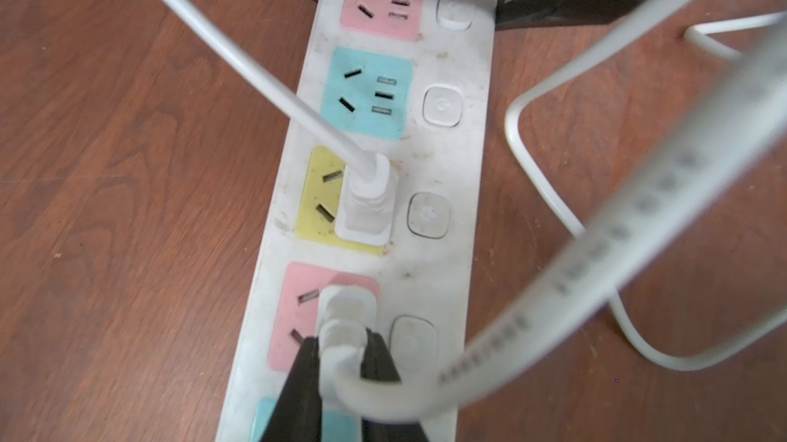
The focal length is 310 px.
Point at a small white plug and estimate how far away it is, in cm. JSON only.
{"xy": [354, 301], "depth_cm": 10.0}
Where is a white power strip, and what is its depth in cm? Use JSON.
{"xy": [422, 268], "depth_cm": 10.9}
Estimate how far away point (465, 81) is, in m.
0.123
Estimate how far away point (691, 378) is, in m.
0.132
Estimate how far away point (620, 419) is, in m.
0.129
